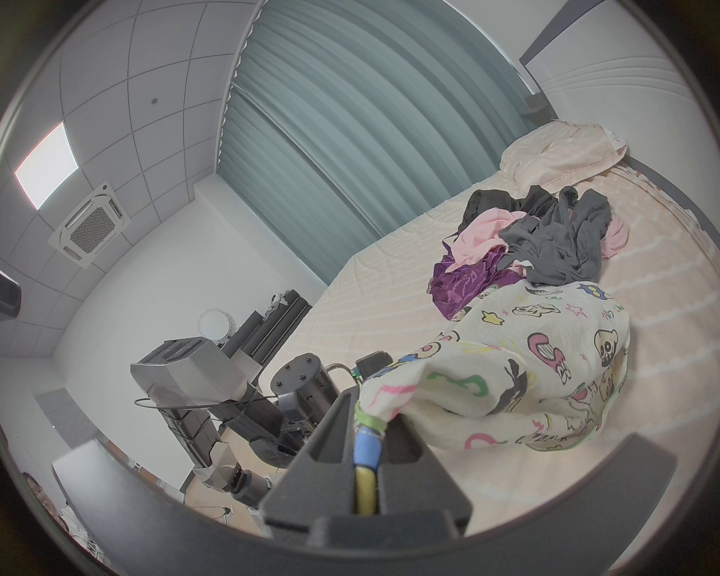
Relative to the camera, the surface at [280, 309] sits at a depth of 108.0 inches.
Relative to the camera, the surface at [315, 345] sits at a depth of 36.9 inches.
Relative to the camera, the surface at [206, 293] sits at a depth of 97.9 inches.
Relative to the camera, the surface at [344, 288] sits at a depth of 51.8 inches.
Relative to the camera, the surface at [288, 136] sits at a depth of 62.6 inches.
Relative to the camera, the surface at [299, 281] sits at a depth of 118.1 inches.
